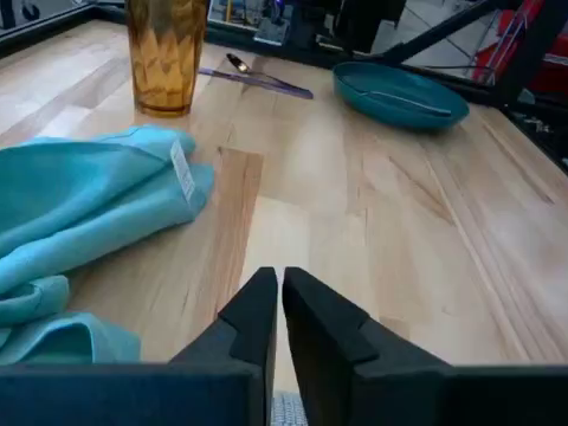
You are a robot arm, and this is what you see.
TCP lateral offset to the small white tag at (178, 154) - 6 centimeters left
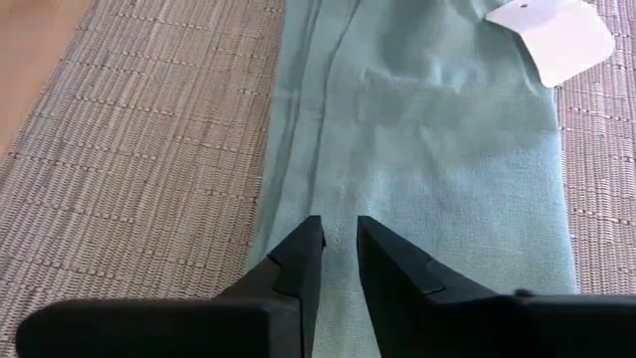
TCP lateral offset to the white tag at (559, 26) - 10 centimeters right
